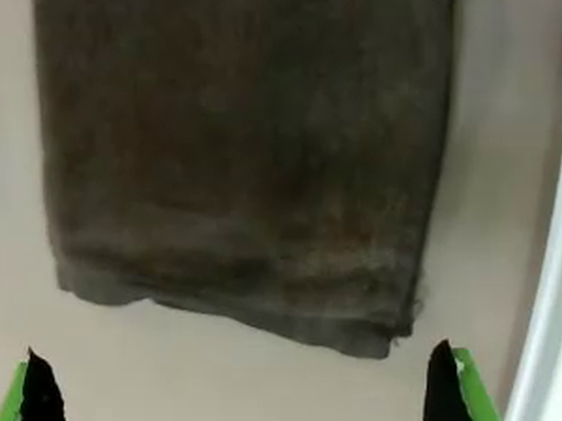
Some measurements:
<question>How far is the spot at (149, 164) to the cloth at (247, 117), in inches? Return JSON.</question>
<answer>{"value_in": 1.8}</answer>
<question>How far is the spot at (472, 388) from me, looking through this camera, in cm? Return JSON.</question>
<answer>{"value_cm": 11.8}</answer>
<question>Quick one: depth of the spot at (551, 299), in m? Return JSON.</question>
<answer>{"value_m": 0.214}</answer>
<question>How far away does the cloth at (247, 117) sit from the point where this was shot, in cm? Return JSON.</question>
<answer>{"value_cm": 24.2}</answer>
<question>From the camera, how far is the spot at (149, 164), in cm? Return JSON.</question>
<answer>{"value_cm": 26.2}</answer>
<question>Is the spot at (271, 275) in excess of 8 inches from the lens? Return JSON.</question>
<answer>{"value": true}</answer>
